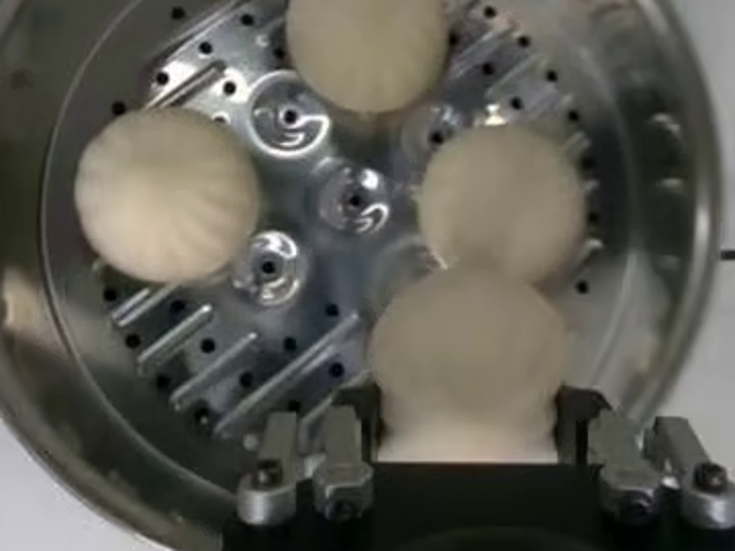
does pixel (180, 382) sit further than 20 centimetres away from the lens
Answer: Yes
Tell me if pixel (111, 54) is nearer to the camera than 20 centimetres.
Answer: No
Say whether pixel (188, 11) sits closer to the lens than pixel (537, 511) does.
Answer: No
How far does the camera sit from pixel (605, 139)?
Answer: 32.1 centimetres, roughly.
